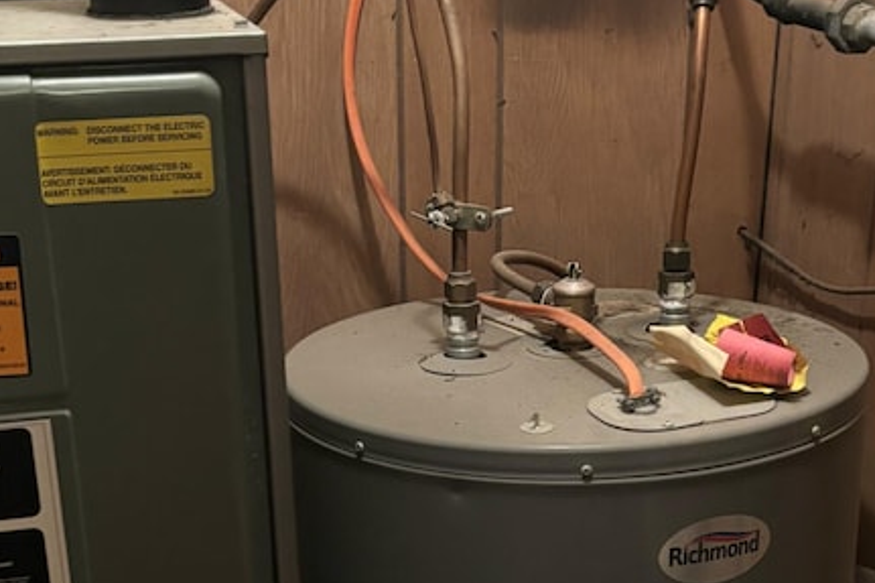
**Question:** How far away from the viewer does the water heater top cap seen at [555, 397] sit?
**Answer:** Roughly 2.070 m.

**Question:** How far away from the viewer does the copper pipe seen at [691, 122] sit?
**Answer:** Roughly 2.324 m.

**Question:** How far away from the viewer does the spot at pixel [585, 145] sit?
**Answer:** Roughly 2.453 m.

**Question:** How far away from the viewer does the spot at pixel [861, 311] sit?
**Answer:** Roughly 2.490 m.

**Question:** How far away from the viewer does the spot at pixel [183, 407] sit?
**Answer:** Roughly 1.772 m.

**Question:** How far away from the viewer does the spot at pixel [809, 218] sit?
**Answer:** Roughly 2.512 m.

